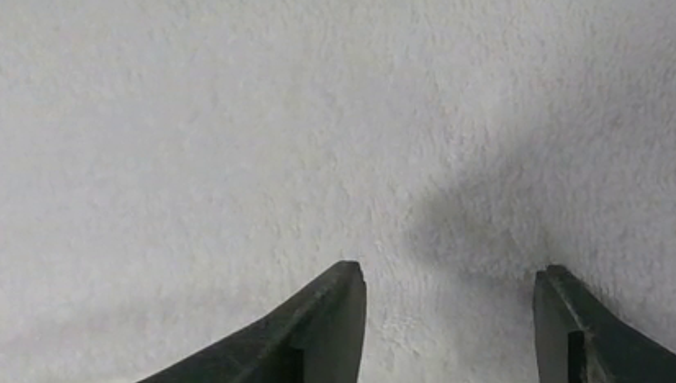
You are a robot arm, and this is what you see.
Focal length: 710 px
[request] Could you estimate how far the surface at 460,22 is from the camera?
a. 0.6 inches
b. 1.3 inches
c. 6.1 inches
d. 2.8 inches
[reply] c. 6.1 inches
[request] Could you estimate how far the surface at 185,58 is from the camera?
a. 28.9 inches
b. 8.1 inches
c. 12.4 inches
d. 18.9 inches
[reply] b. 8.1 inches
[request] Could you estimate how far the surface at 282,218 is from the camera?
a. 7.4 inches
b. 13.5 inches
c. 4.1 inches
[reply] a. 7.4 inches
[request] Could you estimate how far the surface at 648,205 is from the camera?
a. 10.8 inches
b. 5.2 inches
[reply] b. 5.2 inches
